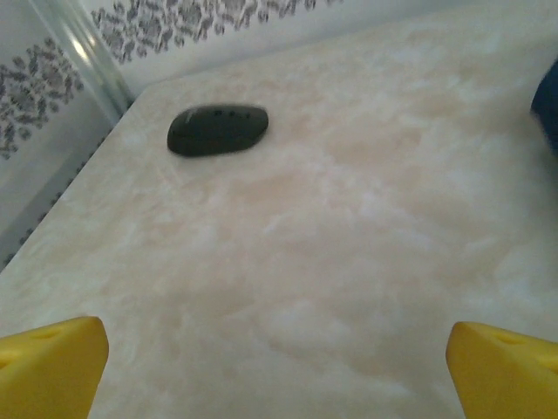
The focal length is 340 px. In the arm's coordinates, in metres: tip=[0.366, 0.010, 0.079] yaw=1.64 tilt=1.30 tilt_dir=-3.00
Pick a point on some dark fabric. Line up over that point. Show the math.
Dark fabric: pixel (545, 102)
Where the gripper would land: (317, 417)
Offset right in the image ≈ 0.136 m
Offset up in the image ≈ 0.121 m
Image right, in the arm's axes = (cos(yaw), sin(yaw)) = (cos(1.64), sin(1.64)) = (-0.069, 0.998)
Image up, in the arm's axes = (-sin(yaw), cos(yaw)) = (-0.998, -0.069)
Move = offset right · image right + offset up · image up = 0.136 · (-0.069, 0.998) + 0.121 · (-0.998, -0.069) = (-0.130, 0.127) m
Goal = tip + move = (0.366, 0.010) + (-0.130, 0.127) = (0.236, 0.137) m
Length of the move = √((-0.130)² + 0.127²) = 0.182 m
Already lined up (within 0.02 m)? 0.182 ≥ 0.02, so no
